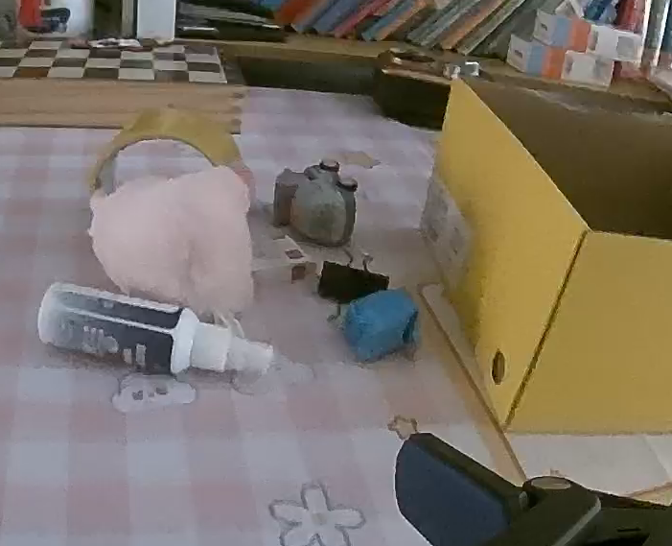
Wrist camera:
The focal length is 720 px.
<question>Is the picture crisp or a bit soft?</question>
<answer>It is a bit soft and grainy, with fine details such as printed text hard to read.</answer>
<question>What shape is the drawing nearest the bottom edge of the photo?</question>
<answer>A flower with rounded petals</answer>
<question>What distance is the pink-checked tabletop at x=36, y=477 from the camera at?</question>
<answer>277 mm</answer>
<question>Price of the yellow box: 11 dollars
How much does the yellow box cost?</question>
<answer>The yellow box costs 11 dollars.</answer>
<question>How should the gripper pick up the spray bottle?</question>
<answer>Grip it gently around the middle of its body and keep clear of the nozzle so it doesn't spray.</answer>
